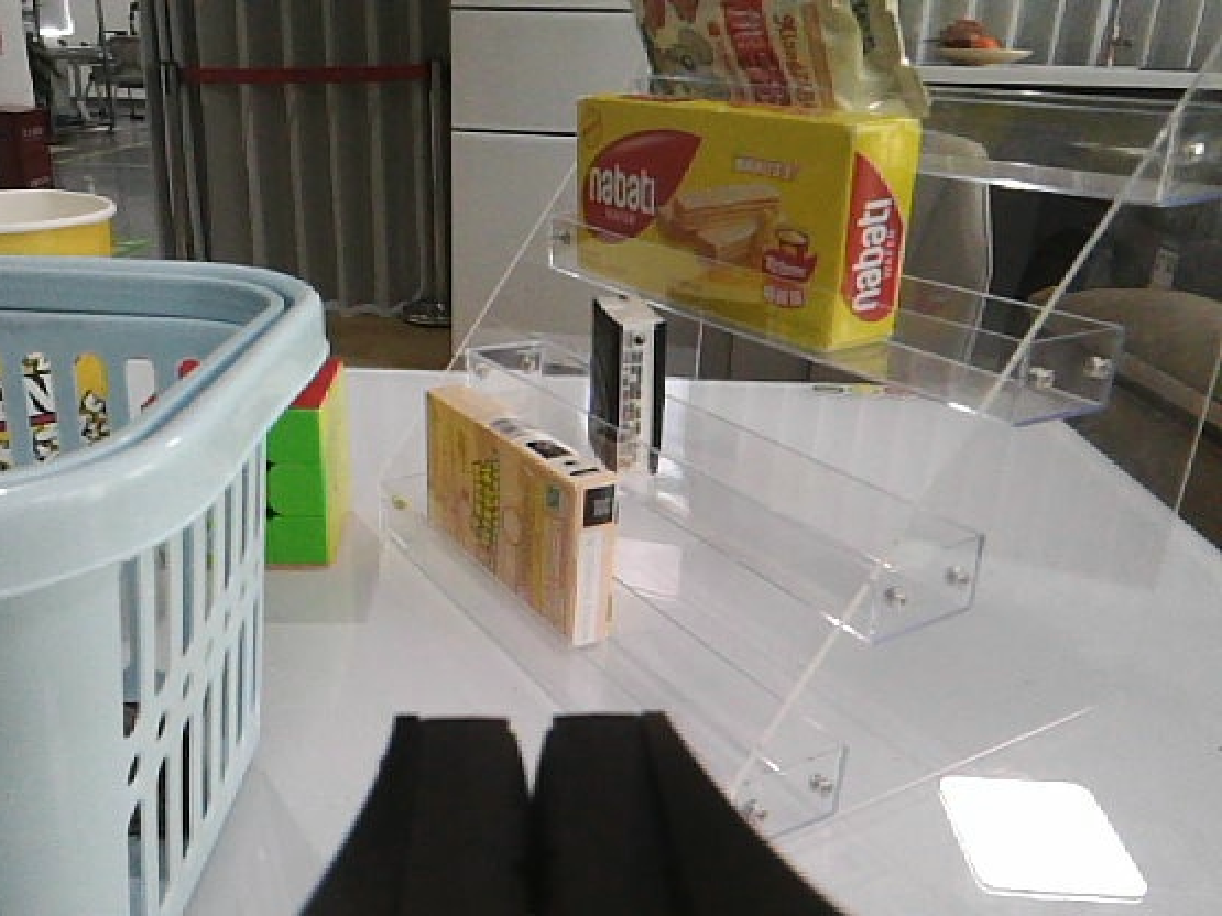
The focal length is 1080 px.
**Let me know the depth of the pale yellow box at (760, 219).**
Depth: 18.4 inches.

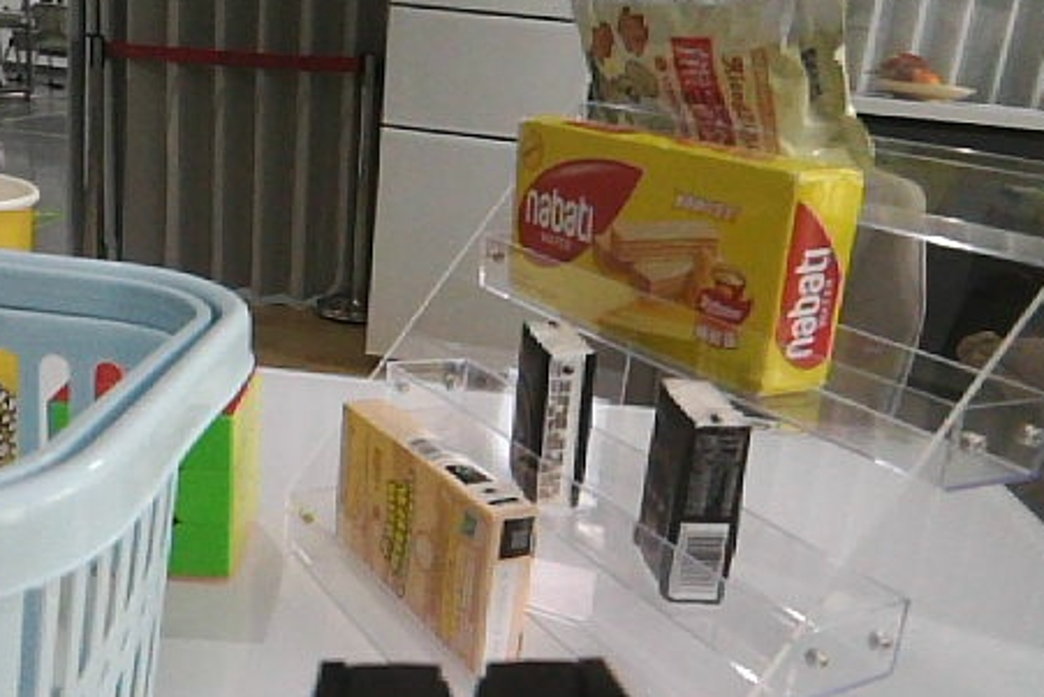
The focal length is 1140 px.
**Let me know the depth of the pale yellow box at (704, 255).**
Depth: 18.9 inches.

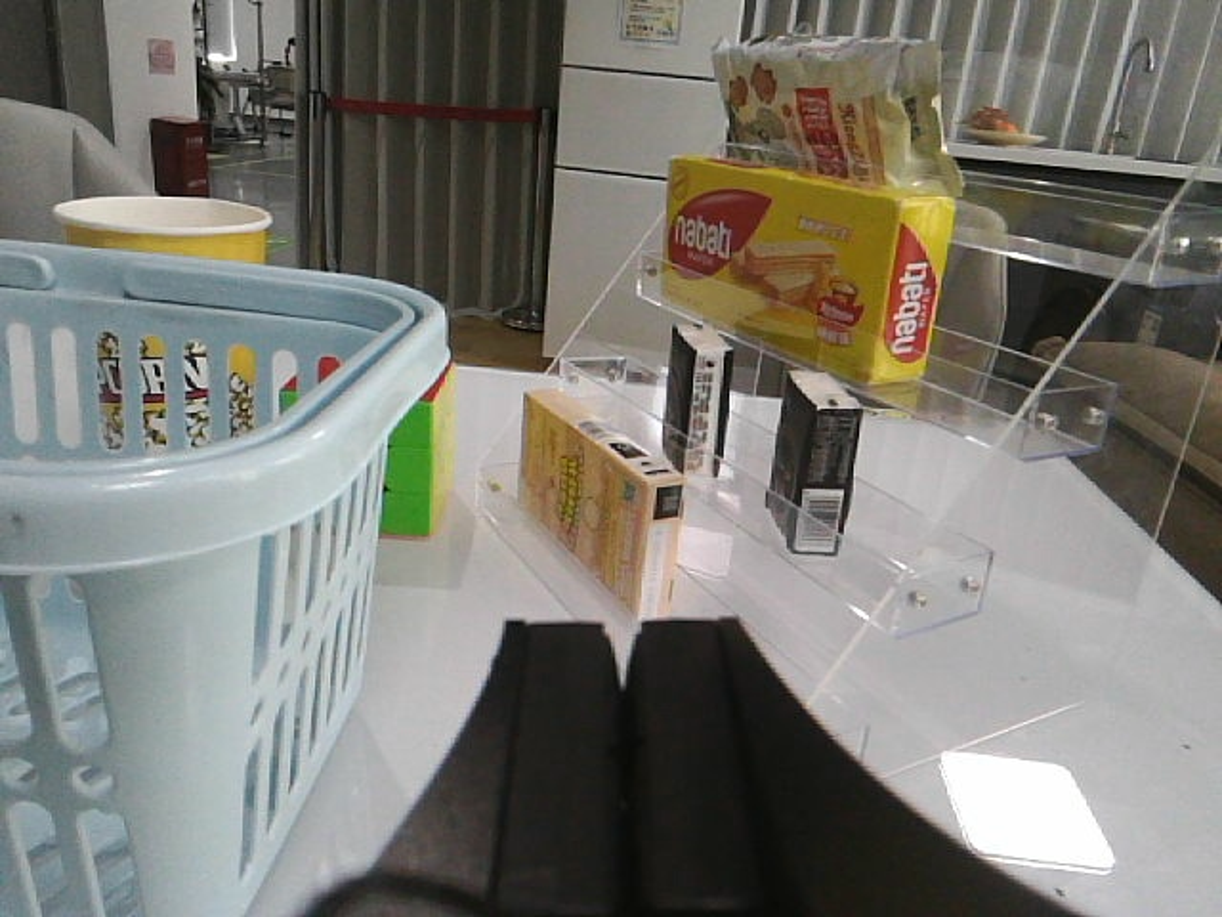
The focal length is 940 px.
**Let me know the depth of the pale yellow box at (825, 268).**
Depth: 18.7 inches.

